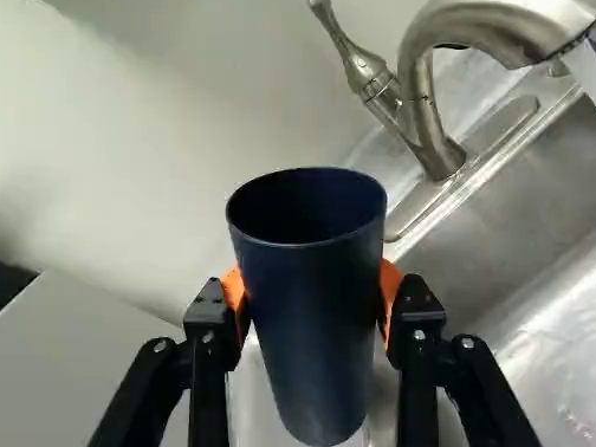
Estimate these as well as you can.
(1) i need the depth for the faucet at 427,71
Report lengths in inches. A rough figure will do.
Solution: About 9 in from the camera.
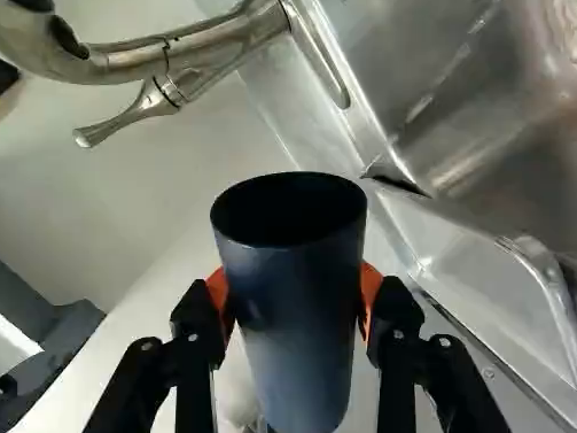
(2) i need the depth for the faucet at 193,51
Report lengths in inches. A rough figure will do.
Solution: About 10 in from the camera.
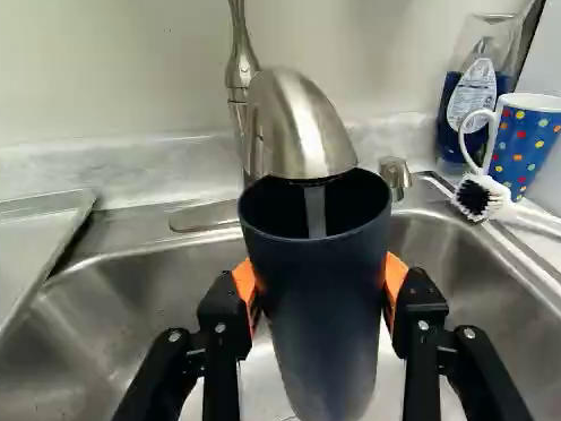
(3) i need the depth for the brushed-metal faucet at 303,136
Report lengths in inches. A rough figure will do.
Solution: About 6 in from the camera.
